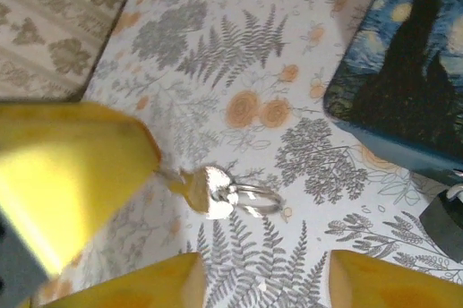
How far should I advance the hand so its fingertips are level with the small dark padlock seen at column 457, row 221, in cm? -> roughly 7.3 centimetres
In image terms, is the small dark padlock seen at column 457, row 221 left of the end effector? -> no
